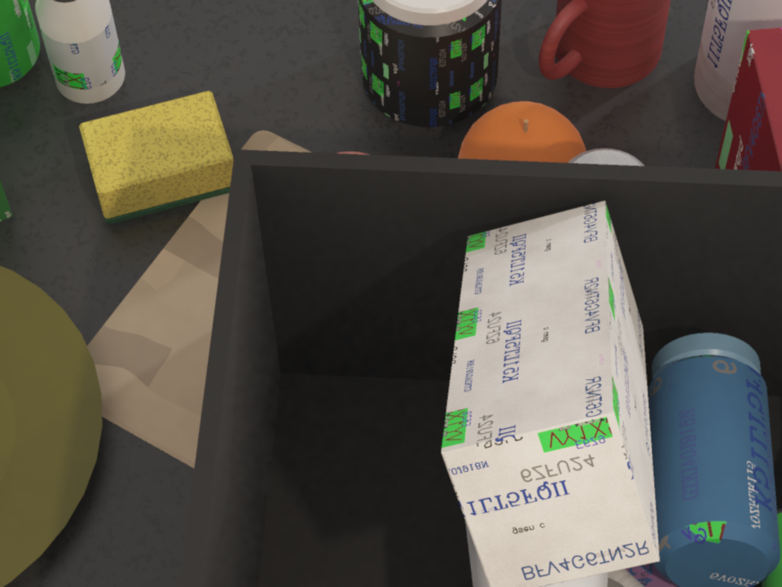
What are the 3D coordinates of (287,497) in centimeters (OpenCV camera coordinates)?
(-6.0, 11.7, 106.7)

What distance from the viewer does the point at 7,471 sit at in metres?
1.08

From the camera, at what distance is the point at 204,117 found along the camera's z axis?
3.816 feet

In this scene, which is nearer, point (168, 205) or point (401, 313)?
point (401, 313)

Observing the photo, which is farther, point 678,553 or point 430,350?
point 430,350

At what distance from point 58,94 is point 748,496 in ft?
1.81

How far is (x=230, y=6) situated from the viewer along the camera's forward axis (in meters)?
1.26

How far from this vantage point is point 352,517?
3.477 feet

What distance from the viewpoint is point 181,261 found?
115.4cm

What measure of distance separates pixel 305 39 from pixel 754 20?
11.97 inches

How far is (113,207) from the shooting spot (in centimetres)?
115.3

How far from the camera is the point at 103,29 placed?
1168mm

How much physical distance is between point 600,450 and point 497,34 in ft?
1.58

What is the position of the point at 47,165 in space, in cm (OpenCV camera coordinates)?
(-22.1, -8.2, 119.3)

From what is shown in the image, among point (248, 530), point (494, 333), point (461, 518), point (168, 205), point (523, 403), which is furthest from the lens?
point (168, 205)

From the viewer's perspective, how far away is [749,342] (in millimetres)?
1043

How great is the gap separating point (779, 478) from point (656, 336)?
0.11m
